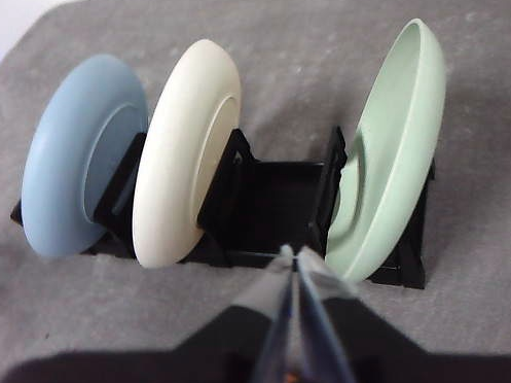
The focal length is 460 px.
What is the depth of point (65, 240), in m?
0.40
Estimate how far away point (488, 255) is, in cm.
36.4
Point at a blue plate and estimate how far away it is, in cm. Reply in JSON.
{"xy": [97, 111], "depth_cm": 38.9}
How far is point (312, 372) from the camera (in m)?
0.10
